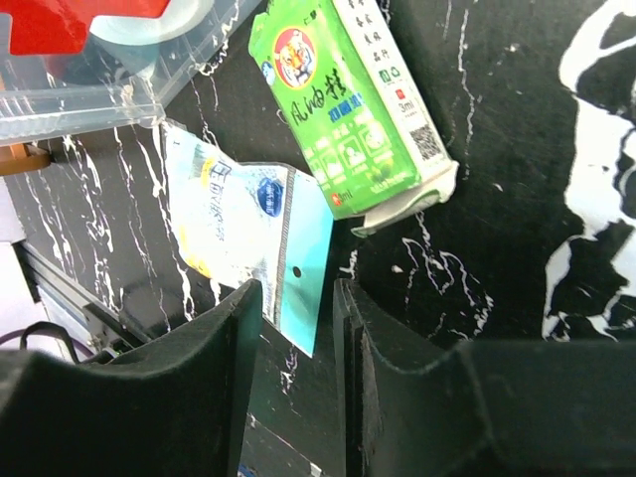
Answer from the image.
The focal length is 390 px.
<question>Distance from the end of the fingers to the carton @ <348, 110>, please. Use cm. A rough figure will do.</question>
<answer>7</answer>
